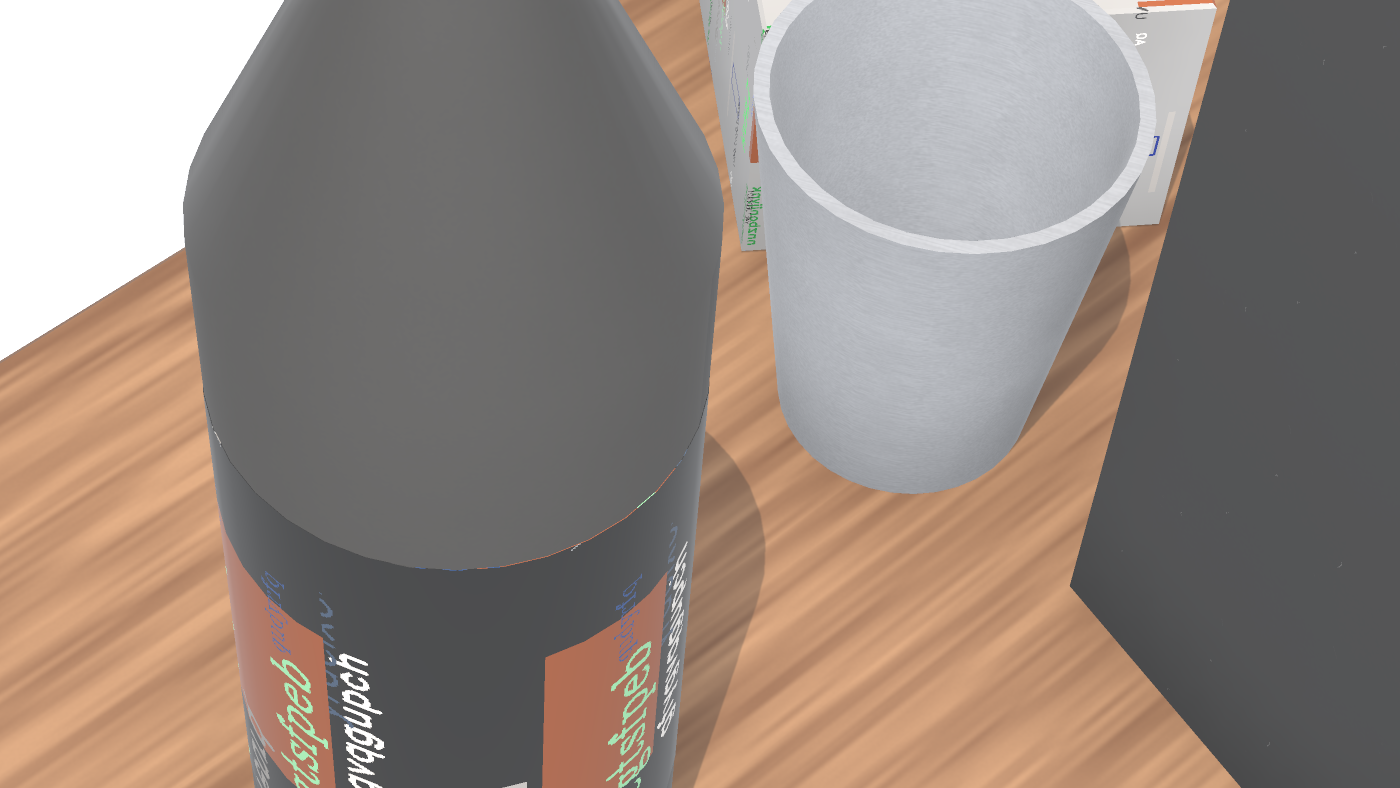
(1) Give me the depth of the spot at (660, 681). Use centimeters.
Solution: Its depth is about 51.2 centimetres.
(2) What distance separates the cup at (939, 159) from the spot at (1004, 290) in centimeters?
Solution: It comes to 7.3 centimetres.
(3) Find the depth of the cup at (939, 159). Use centimeters.
Solution: Depth: 64.1 centimetres.
